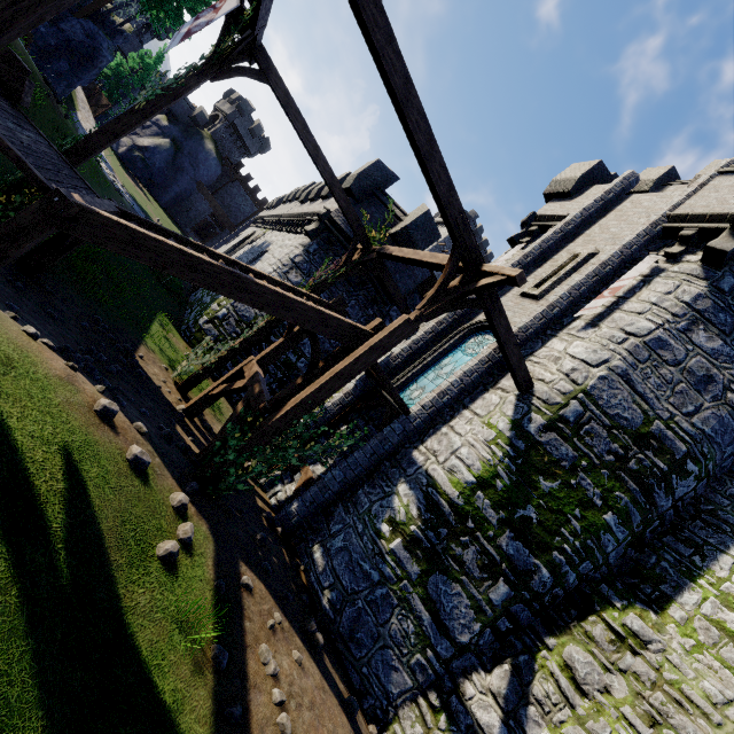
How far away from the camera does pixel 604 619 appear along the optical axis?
7.33 meters

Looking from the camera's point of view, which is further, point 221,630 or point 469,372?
point 469,372

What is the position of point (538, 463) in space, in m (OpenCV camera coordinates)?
(3.81, 2.16, 8.16)

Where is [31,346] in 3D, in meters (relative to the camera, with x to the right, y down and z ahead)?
(-4.10, -0.25, 4.48)

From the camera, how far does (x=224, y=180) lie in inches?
2151

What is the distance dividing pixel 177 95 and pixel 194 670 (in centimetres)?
1162

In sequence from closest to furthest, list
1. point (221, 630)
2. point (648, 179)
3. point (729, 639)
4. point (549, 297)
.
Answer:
point (221, 630) → point (729, 639) → point (549, 297) → point (648, 179)

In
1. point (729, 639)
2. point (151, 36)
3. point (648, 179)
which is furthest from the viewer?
point (151, 36)

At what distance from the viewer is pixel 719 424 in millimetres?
8055

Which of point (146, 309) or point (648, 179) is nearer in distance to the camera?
point (146, 309)

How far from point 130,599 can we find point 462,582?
625cm

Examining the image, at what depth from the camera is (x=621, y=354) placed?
8.62 meters

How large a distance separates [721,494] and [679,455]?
170 centimetres

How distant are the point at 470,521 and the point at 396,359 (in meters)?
5.74

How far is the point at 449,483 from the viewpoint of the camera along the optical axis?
8.34 meters

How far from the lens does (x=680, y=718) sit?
602 cm

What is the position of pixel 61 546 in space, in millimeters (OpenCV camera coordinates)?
(-2819, 1655, 3385)

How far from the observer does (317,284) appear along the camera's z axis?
1201cm

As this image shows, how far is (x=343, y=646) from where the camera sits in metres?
7.61

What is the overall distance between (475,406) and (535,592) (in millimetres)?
4170

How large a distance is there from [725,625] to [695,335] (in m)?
5.91

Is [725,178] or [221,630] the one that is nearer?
[221,630]

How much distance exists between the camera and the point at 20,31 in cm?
412
